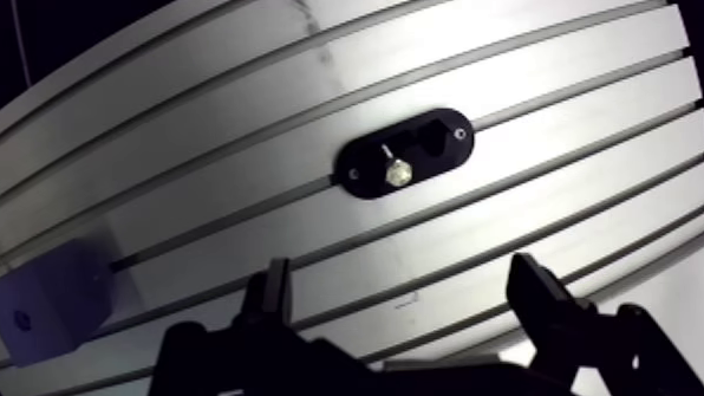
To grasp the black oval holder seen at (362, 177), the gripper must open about 1.8 in.
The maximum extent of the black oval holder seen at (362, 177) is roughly 4.3 in.
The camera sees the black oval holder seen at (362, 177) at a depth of 12.6 in.
